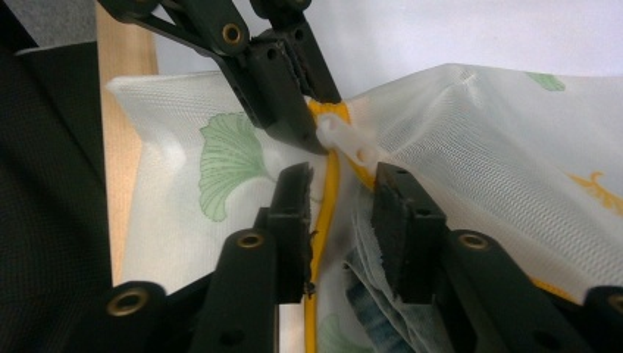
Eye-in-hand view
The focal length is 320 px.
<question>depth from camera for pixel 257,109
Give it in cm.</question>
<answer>10 cm</answer>
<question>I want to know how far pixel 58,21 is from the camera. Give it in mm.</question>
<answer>860 mm</answer>
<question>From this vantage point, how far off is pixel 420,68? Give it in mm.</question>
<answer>213 mm</answer>
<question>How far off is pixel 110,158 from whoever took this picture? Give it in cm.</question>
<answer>19 cm</answer>
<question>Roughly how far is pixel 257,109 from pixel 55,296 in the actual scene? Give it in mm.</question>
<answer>208 mm</answer>
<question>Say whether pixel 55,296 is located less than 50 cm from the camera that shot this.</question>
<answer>Yep</answer>
